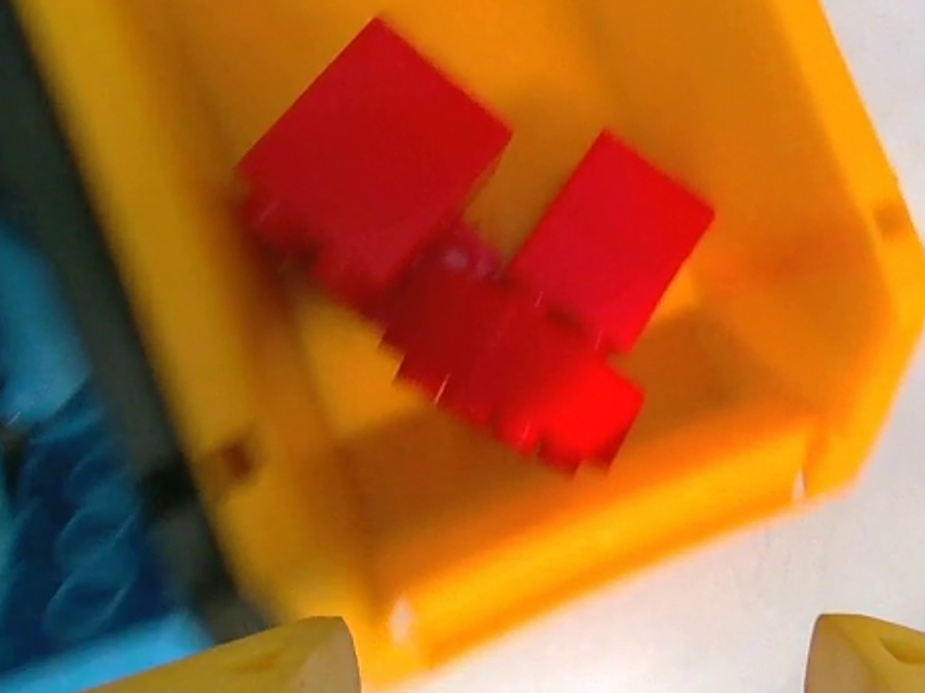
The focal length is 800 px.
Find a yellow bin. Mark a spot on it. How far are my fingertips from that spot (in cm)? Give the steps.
Where the fingertips would meet: pixel (581, 658), depth ≈ 9.4 cm
Yellow bin: pixel (841, 182), depth ≈ 13.7 cm
Forward = object depth - fingertip depth = 13.7 - 9.4 = 4.3 cm
Right of the fingertips ≈ 4.6 cm
Down from the fingertips ≈ -6.6 cm
Straight-line distance = √(forward² + right² + down²) = √(4.3² + 4.6² + (-6.6)²) = 9.1 cm
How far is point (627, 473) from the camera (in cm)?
17.2
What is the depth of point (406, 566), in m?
0.16
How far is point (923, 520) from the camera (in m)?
0.22
